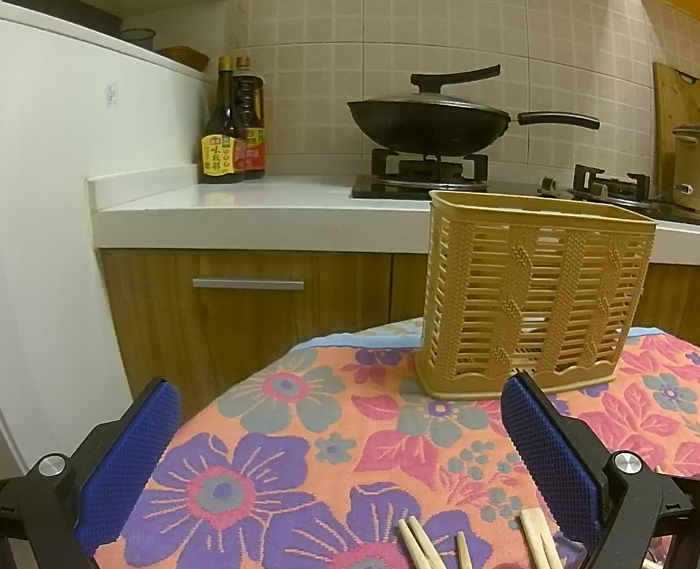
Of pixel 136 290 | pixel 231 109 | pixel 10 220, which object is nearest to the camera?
pixel 10 220

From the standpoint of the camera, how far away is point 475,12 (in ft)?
2.808

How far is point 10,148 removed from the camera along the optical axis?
289 mm

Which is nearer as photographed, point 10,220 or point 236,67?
point 10,220

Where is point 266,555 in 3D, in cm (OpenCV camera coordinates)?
(-4.0, 13.4, 16.2)

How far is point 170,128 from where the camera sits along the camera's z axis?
2.190 ft

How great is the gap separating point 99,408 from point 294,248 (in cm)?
36.7

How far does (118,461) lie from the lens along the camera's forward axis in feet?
0.233

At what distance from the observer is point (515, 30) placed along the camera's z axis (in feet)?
2.840

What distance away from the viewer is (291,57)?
91.6cm

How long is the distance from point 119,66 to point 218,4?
57.1 centimetres

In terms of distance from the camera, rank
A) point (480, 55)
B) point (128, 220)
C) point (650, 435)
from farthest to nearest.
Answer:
point (480, 55) → point (128, 220) → point (650, 435)

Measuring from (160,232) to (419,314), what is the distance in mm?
343

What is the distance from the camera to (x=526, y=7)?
83.8cm

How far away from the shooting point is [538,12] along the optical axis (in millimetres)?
839

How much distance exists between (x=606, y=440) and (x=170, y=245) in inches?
19.68

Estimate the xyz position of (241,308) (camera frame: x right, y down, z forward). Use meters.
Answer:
(-0.139, 0.031, 0.501)

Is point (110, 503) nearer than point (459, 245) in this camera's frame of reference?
Yes

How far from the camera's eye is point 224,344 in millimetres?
523

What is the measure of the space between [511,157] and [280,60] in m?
0.668

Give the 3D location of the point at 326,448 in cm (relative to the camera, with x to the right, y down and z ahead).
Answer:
(-1.5, 10.4, 24.0)

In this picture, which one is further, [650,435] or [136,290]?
[136,290]

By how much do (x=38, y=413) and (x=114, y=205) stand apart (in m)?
0.305
